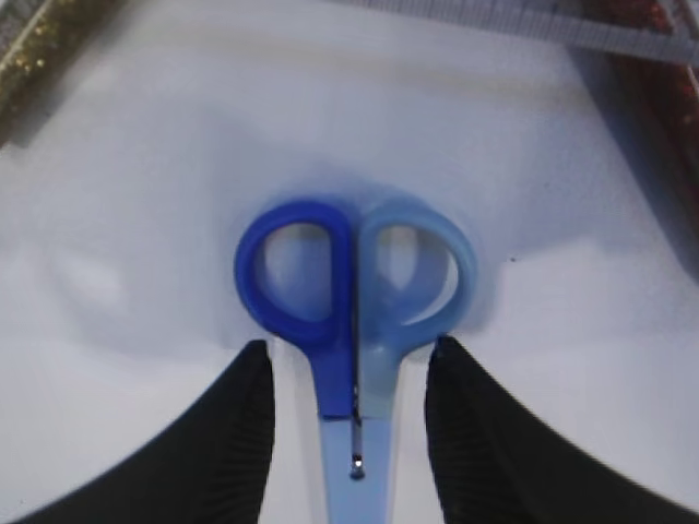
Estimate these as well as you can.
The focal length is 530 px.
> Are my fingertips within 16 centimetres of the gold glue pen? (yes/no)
yes
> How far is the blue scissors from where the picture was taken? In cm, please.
~12.8 centimetres
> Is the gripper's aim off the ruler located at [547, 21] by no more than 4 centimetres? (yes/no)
no
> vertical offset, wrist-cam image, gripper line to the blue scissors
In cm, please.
down: 0.7 centimetres
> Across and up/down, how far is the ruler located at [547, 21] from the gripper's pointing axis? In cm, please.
right: 3.7 centimetres / up: 6.9 centimetres
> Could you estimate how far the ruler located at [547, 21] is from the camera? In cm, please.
~9.9 centimetres
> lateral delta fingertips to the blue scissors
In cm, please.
right: 0.2 centimetres
